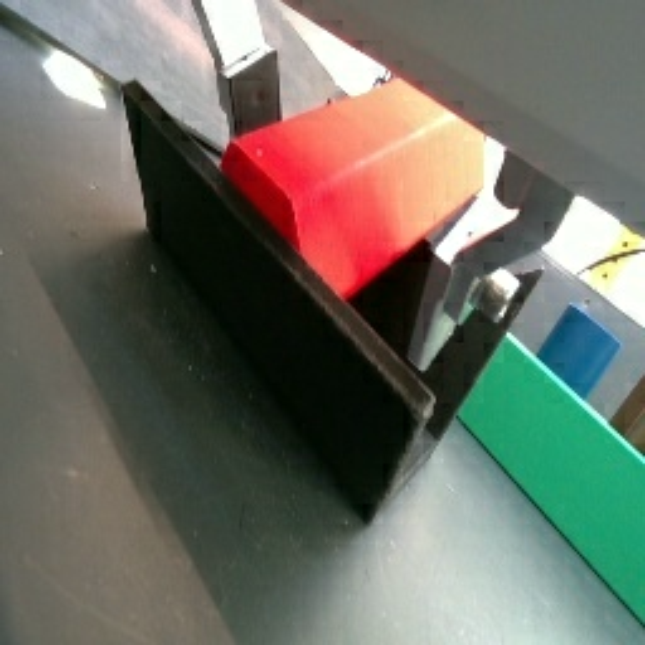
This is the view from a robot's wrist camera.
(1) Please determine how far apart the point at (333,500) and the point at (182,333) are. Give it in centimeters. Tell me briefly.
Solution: About 5.7 centimeters.
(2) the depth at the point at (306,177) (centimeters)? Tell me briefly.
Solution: About 10.9 centimeters.
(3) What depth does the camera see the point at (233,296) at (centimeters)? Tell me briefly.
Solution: Maybe 11.8 centimeters.
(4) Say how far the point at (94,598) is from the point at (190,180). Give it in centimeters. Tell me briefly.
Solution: Somewhere around 8.2 centimeters.
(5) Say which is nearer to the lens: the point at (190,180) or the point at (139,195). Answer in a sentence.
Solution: It looks like the point at (190,180) is nearer.
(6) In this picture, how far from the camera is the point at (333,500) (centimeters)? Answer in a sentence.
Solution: It's 10.6 centimeters away.
